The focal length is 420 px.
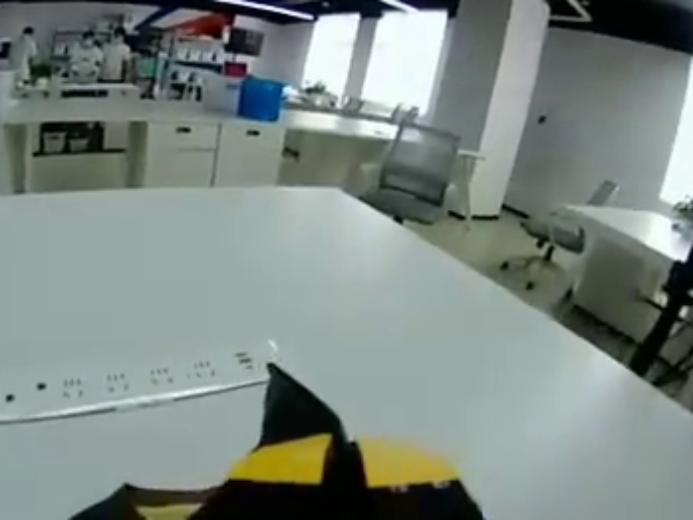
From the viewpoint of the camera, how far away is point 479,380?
43.6 cm

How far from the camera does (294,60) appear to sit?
5.180m

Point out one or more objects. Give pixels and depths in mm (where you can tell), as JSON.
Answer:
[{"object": "black sleeve", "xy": [294, 403]}, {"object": "white power strip", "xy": [126, 384], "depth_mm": 320}]

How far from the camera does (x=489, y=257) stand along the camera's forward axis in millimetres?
3092

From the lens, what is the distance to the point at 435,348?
479 millimetres

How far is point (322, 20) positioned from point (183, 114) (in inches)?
158.20

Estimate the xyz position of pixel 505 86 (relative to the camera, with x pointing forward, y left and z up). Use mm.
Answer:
(3524, -1486, 1629)

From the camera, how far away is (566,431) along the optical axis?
370mm

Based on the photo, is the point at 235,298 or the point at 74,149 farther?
the point at 74,149

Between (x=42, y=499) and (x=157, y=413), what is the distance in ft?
0.409

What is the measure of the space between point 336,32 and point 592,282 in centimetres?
460.6

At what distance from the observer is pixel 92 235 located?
561mm

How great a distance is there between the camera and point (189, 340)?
1.306ft

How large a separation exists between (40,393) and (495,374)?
46.4 cm

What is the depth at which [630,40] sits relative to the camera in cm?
327.9

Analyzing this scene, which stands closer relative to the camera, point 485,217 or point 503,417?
point 503,417

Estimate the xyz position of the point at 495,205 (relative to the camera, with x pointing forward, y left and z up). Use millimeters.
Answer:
(4152, -1535, 568)

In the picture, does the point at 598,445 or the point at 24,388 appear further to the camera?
the point at 598,445
